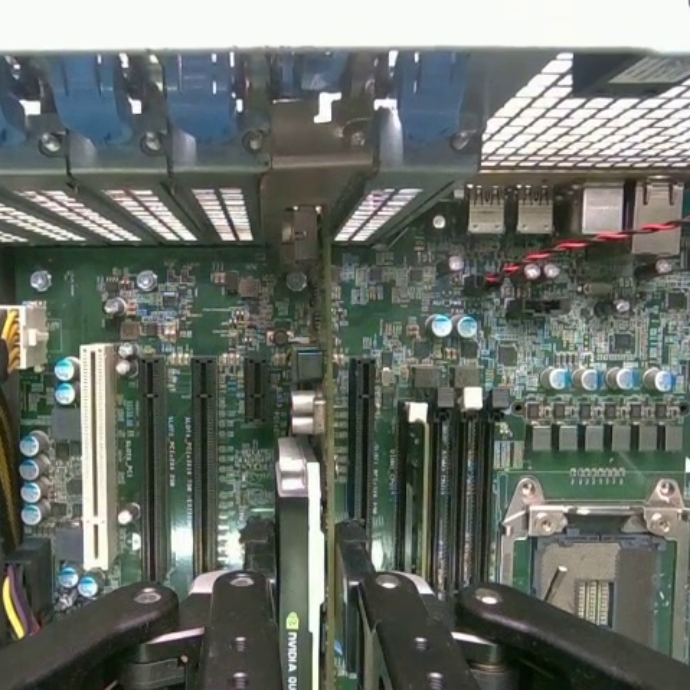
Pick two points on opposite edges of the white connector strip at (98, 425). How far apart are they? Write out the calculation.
Real size ≈ 8.5 cm
Edge pixels: (97, 345), (100, 568)
Size in the image = √((100 - 97)² + (568 - 345)²) = 223 px
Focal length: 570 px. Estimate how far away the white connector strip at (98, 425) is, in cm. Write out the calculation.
Depth = focal length · real size / size in the image = 570 · 8.5 / 223 = 21.7 cm
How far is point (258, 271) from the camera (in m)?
0.223
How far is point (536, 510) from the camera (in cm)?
22.3
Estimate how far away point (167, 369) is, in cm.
22.4
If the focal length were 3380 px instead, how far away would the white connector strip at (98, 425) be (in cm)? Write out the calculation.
Depth = focal length · real size / size in the image = 3380 · 8.5 / 223 = 128.8 cm
